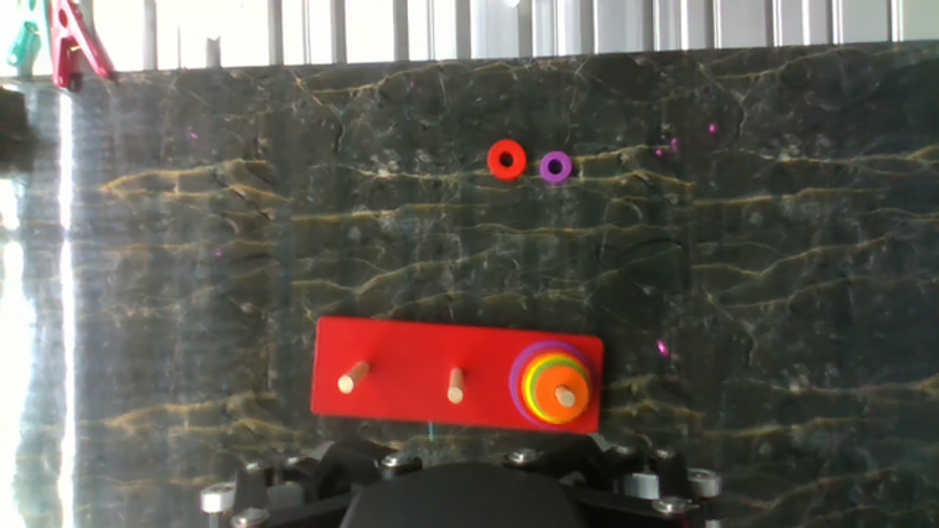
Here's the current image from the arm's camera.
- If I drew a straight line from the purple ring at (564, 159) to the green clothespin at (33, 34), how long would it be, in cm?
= 34.1
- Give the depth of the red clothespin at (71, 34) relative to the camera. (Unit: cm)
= 40.8
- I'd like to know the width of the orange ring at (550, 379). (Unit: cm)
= 2.9
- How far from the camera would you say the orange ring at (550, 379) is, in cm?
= 37.0
